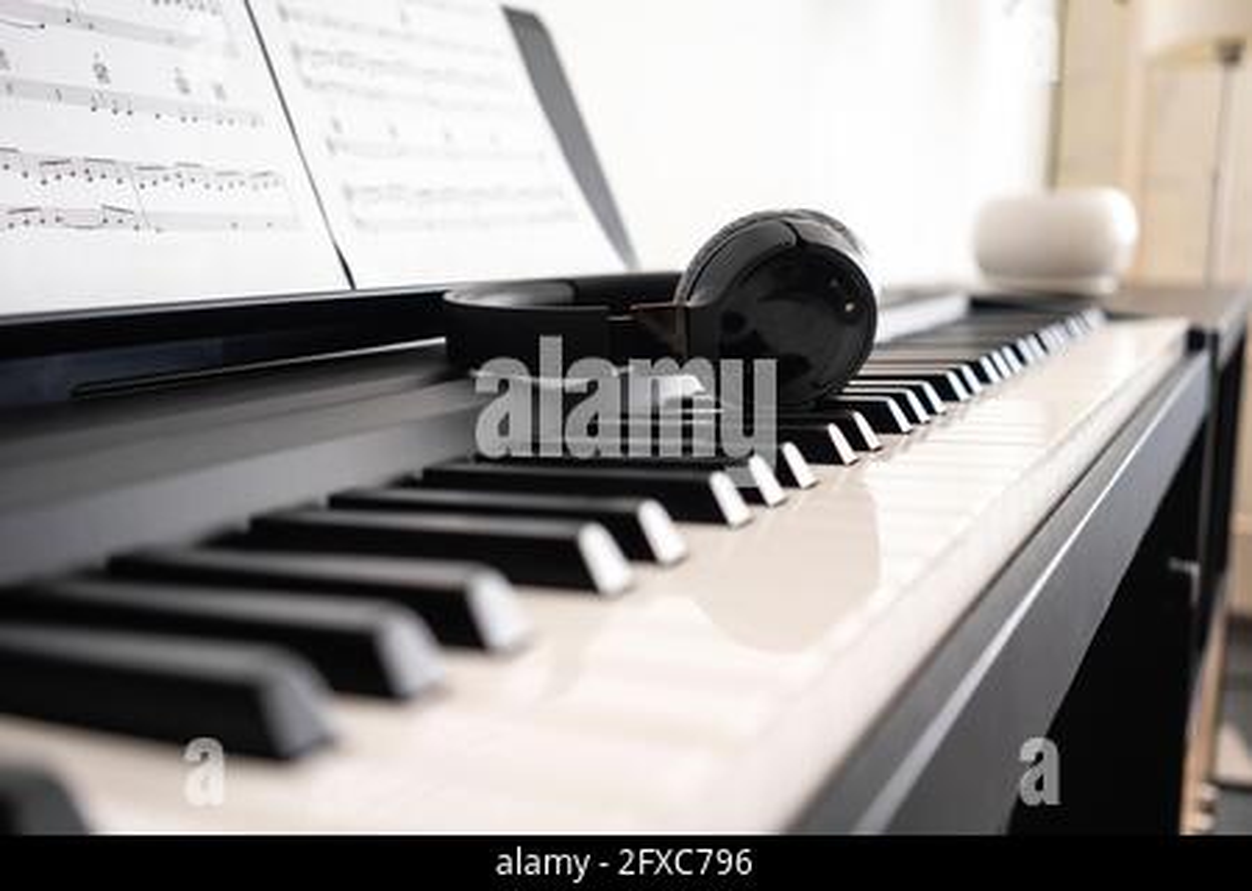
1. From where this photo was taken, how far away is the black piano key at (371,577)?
Estimated at 445 millimeters.
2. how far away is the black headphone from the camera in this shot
Roughly 651 millimeters from the viewpoint.
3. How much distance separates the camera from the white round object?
Looks like 1543 millimeters.
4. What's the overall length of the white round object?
Maybe 123 millimeters.
